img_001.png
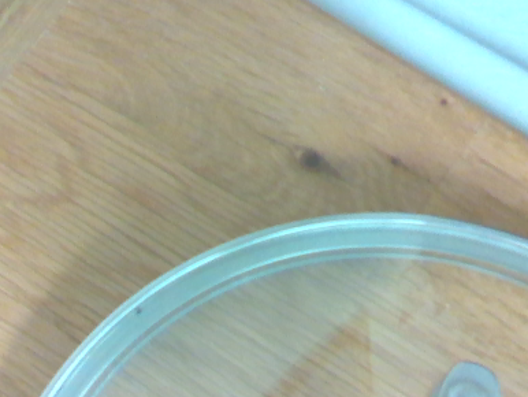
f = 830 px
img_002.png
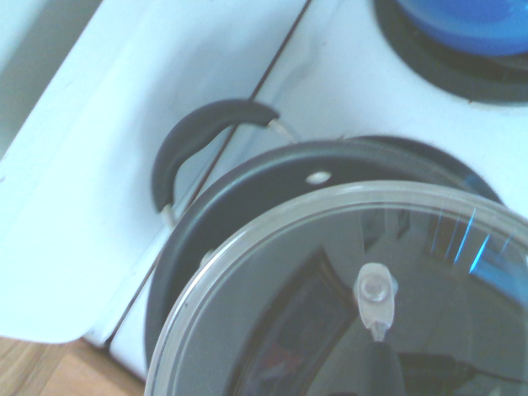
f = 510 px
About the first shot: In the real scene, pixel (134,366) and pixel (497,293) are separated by 3.3 inches, point to point.
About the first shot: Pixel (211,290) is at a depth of 7.5 inches.
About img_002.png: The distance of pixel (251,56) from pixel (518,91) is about 6.6 inches.
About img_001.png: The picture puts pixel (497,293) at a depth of 7.4 inches.
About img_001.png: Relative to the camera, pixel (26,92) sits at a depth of 8.2 inches.
